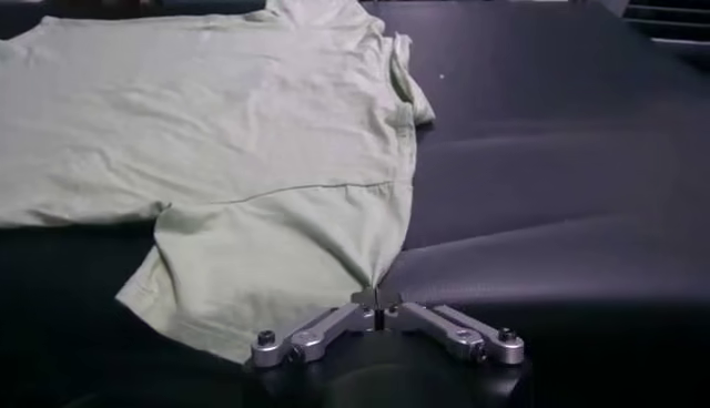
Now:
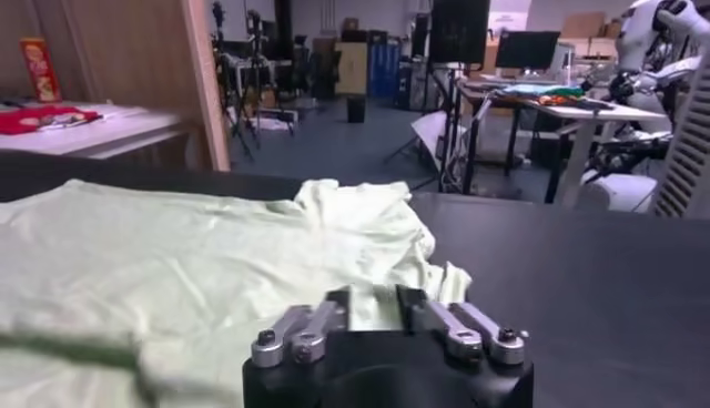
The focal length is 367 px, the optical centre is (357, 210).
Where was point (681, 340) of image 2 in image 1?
[532, 73]
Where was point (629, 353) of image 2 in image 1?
[500, 82]
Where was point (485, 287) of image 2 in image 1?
[416, 60]
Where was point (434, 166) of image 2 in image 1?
out of view
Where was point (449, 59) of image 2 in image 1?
out of view
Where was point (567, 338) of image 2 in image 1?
[466, 80]
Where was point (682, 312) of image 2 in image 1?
[538, 60]
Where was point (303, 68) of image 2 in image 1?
out of view
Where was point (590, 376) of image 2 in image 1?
[476, 94]
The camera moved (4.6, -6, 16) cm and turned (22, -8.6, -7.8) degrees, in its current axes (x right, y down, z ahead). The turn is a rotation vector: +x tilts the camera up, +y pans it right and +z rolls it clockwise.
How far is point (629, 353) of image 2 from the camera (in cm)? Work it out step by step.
Same point in image 1: (500, 82)
Lens distortion: small
Without the rotation = (500, 82) rotated by (-22, 8.6, 7.8) degrees = (567, 248)
Parallax in y = 248 - 353 = -105 px
Pixels from centre = 248 - 210 = 38 px
Depth = (focal length * move down - pixels from centre * move ahead) / parallax = (367 * (-6) - 38 * 16) / (-105) = (-2202 - 608) / (-105) = -2810 / (-105) = 26.8 cm
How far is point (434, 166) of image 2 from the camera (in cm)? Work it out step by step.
Same point in image 1: out of view, so can't triangulate
Depth: about 328.7 cm
